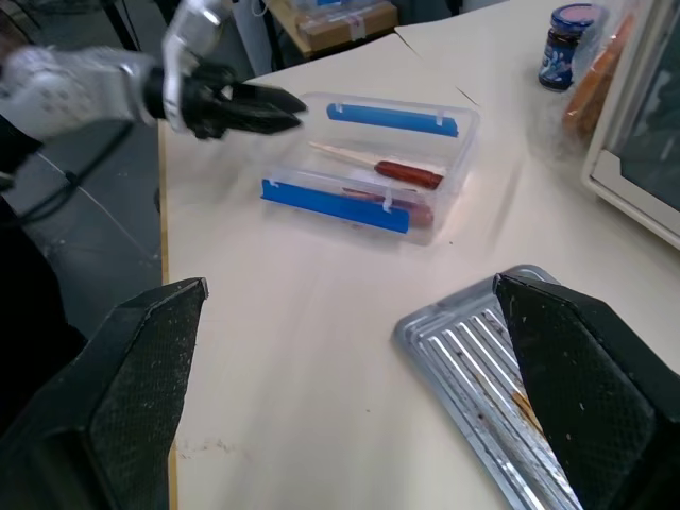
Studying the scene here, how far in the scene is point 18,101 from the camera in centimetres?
35.2

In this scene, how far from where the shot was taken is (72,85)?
35.9cm

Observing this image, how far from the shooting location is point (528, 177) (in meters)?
0.427

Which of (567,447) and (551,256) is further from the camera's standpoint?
(551,256)

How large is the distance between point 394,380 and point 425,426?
0.036 metres

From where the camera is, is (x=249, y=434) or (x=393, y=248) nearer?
(x=249, y=434)

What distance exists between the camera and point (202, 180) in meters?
0.471

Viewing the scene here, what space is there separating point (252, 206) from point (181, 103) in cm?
11.7

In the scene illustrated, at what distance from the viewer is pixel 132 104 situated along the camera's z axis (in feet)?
1.255

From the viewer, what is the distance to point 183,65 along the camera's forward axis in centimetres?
37.0

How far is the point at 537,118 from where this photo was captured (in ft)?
1.594

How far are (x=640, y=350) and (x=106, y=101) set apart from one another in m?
0.431

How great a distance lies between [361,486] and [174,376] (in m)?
0.211

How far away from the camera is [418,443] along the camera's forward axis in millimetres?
264

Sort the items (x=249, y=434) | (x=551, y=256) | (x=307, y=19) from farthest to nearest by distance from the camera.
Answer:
(x=307, y=19) → (x=551, y=256) → (x=249, y=434)

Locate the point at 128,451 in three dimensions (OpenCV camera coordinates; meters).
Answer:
(-0.031, 0.029, 0.062)

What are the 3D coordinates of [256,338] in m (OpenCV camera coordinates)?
(-0.060, 0.065, 0.328)

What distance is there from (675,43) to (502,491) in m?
0.315

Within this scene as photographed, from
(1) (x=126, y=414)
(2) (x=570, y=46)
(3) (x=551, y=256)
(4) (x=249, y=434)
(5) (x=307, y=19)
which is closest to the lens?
(1) (x=126, y=414)

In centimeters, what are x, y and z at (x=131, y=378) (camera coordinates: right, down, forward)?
(-3.1, 1.9, 6.4)

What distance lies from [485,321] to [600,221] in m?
0.160

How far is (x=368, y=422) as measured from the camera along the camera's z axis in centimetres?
27.6

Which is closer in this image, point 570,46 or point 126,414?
point 126,414
